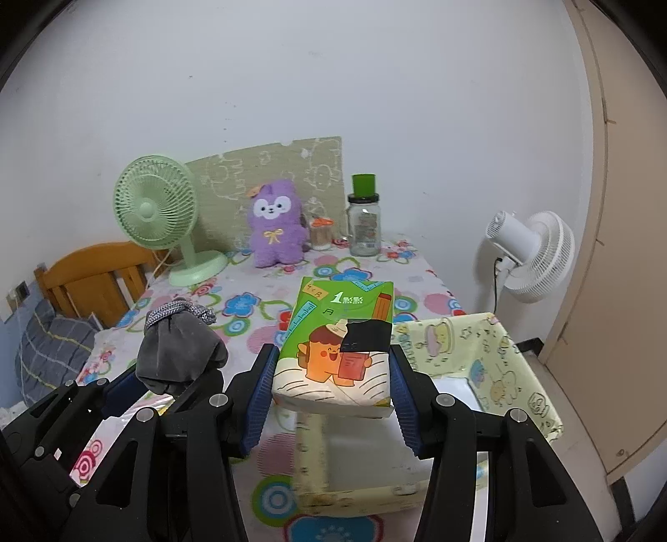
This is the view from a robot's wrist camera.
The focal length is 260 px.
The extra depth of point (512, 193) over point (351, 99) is 0.131 meters.
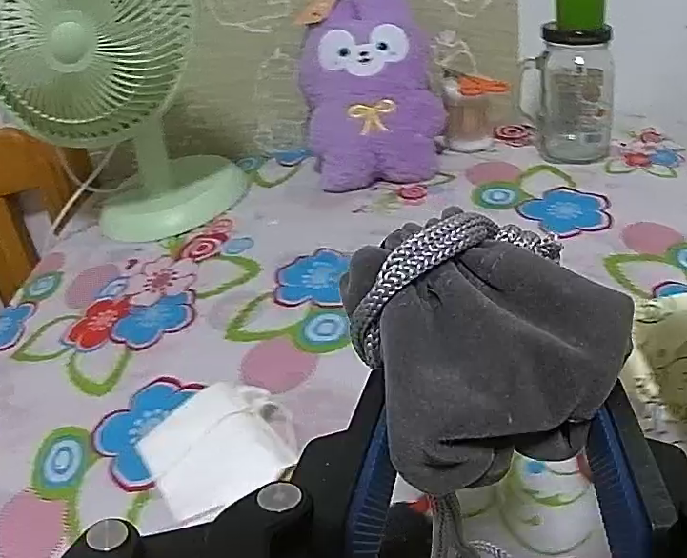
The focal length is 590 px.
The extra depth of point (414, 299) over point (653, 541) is 0.049 meters.
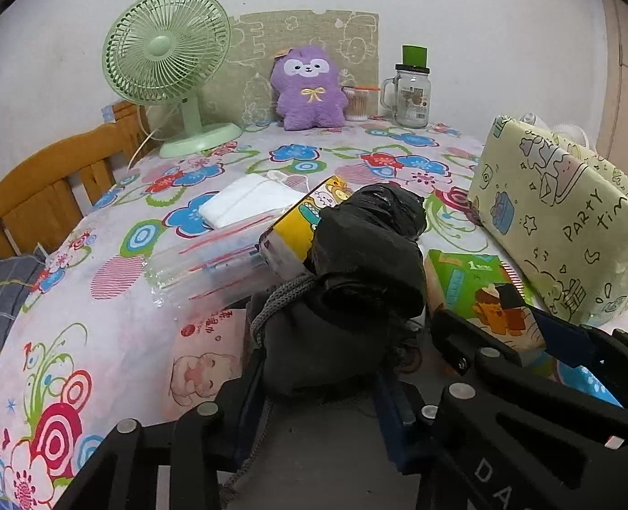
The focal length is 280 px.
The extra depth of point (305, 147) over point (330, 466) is 0.305 meters.
